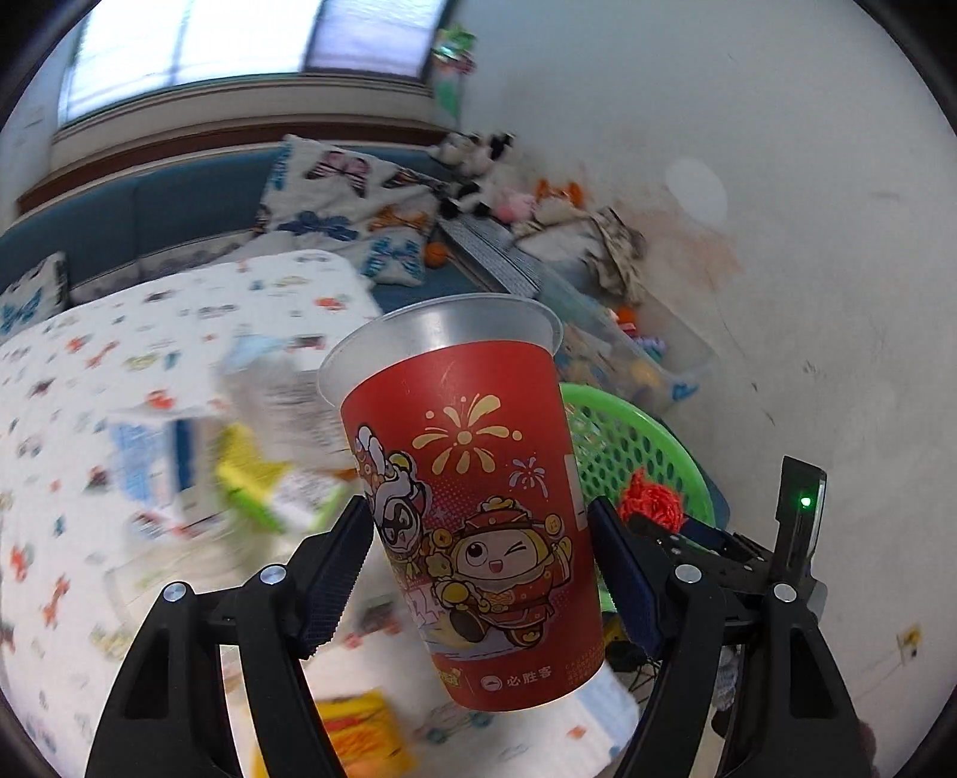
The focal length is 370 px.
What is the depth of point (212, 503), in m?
0.180
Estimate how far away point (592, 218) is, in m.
0.883
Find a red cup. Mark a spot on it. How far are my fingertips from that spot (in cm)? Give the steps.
Where the fingertips would meet: pixel (476, 503), depth ≈ 13.1 cm
Red cup: pixel (473, 508), depth ≈ 8.4 cm
Forward = object depth - fingertip depth = 8.4 - 13.1 = -4.7 cm
Right of the fingertips ≈ -0.1 cm
Down from the fingertips ≈ -1.1 cm
Total distance = √(forward² + right² + down²) = √((-4.7)² + (-0.1)² + (-1.1)²) = 4.8 cm
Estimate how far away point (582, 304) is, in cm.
74.7
